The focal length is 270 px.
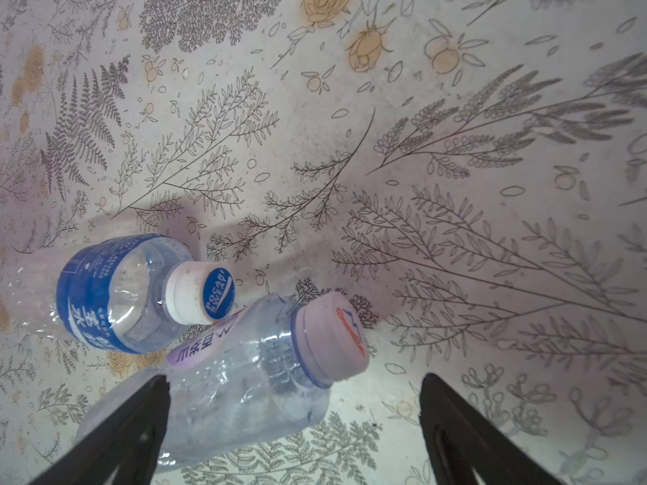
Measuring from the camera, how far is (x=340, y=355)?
0.341ft

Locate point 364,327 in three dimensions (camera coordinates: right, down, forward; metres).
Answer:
(0.020, 0.041, 0.143)

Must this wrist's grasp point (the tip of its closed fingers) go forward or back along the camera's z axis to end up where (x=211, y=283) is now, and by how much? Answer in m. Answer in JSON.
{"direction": "forward", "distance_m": 0.036}

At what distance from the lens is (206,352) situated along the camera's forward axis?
0.12m

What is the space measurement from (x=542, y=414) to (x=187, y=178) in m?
0.22

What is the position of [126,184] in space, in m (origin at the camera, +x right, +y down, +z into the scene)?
(-0.163, -0.044, 0.207)

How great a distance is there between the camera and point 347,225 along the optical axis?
14.5 cm

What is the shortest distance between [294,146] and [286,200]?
0.03 m

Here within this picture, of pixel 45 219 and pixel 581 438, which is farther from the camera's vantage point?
pixel 45 219

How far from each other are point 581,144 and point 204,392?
0.18 m

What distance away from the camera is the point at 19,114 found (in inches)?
10.69

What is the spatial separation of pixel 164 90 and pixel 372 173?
0.17 metres

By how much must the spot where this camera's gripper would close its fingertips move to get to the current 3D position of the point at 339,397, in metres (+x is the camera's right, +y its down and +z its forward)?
(0.017, 0.028, 0.053)

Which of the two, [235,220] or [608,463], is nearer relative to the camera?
[608,463]

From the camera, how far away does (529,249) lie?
0.12 m

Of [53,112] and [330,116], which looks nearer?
[330,116]

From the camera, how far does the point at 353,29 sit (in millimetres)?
143

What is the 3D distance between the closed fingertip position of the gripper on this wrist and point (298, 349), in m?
0.02

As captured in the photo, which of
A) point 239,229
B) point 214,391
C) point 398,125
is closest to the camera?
point 214,391

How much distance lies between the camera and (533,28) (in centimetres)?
11.9

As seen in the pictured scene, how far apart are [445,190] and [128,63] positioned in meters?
0.26

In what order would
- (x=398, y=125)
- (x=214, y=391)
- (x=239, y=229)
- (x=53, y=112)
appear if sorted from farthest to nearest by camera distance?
1. (x=53, y=112)
2. (x=239, y=229)
3. (x=398, y=125)
4. (x=214, y=391)

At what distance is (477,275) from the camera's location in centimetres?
12.6

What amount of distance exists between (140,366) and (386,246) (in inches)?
8.19

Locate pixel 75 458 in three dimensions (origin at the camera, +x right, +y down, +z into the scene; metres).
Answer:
(-0.056, 0.046, 0.056)

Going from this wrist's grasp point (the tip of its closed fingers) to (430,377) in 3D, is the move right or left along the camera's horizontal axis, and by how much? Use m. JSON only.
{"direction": "right", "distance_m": 0.045}

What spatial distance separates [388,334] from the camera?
139 millimetres
